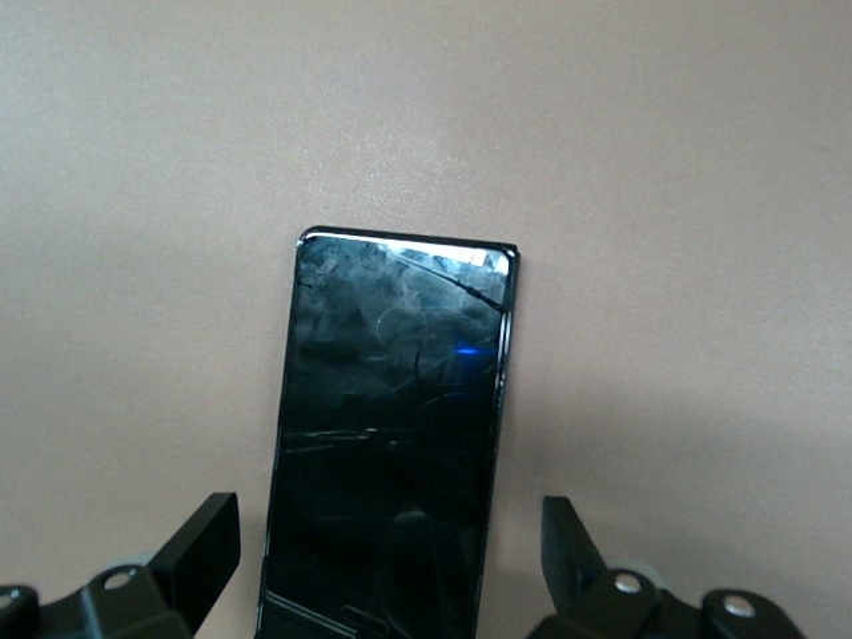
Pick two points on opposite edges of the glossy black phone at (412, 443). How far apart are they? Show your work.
Actual size ≈ 7.3 cm
Opposite edges: (278, 429), (495, 453)
Apparent size = √((495 - 278)² + (453 - 429)²) = 218 px
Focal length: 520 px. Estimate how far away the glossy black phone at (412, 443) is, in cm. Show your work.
Distance = focal length · actual size / apparent size = 520 · 7.3 / 218 = 17.4 cm
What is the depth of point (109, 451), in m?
0.186
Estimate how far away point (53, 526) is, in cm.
18.8
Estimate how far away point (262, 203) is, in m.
0.179
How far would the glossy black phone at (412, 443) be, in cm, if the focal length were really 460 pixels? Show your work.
Distance = focal length · actual size / apparent size = 460 · 7.3 / 218 = 15.4 cm
